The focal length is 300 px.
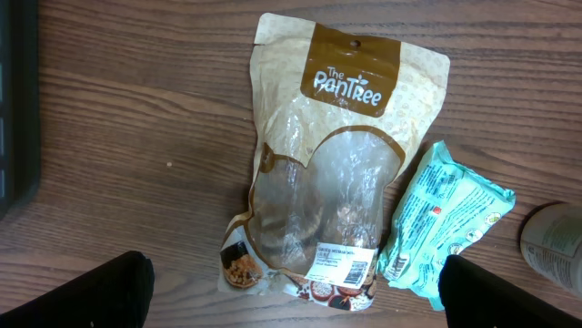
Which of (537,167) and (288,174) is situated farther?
(537,167)

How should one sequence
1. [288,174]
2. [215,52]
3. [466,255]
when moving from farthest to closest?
[466,255], [215,52], [288,174]

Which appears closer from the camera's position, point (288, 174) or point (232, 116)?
point (288, 174)

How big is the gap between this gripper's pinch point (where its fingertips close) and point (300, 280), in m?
0.154

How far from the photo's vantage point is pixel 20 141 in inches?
8.57

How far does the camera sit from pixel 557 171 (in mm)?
256

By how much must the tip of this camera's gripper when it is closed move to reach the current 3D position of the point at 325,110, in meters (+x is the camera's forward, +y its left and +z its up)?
(0.121, -0.025, 0.073)

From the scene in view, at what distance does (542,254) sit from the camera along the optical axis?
0.239 meters

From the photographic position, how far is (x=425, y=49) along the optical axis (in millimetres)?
233

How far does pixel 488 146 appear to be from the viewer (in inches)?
9.90

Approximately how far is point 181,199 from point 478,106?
0.872ft

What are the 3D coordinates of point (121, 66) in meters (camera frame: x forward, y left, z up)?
(0.239, 0.139, 0.080)

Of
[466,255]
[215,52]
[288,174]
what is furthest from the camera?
[466,255]

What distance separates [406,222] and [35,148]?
0.308m

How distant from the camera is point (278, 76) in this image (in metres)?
0.214

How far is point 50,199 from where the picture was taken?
257 mm

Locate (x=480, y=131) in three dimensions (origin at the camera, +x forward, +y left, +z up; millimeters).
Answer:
(249, -160, 28)

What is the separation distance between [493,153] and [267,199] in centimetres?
19.7

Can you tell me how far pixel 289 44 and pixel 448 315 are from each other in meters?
0.195

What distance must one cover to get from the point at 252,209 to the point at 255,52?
122mm

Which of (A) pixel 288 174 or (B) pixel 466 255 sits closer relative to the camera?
(A) pixel 288 174

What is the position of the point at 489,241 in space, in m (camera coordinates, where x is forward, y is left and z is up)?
(0.266, -0.180, -0.071)

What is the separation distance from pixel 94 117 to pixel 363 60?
224 millimetres

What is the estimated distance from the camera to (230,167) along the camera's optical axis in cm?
25.3

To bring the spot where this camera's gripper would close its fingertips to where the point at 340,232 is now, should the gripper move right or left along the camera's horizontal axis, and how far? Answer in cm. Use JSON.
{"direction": "right", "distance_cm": 3.8}

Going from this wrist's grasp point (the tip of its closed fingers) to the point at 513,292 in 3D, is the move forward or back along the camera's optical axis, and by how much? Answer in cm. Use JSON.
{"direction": "back", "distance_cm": 2.7}

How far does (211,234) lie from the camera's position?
0.863ft
